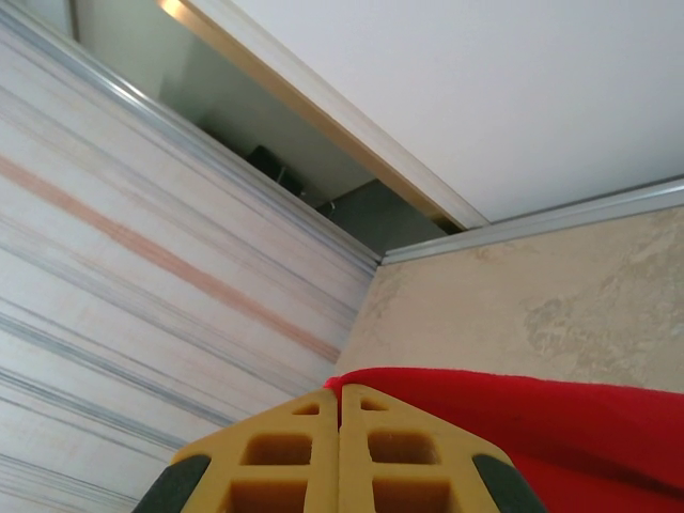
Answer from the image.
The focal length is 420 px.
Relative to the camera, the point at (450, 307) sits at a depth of 71.4 cm.
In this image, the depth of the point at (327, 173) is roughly 380.9 cm.
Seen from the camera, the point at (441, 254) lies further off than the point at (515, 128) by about 20.9 cm.
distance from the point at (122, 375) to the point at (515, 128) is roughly 79.6 cm
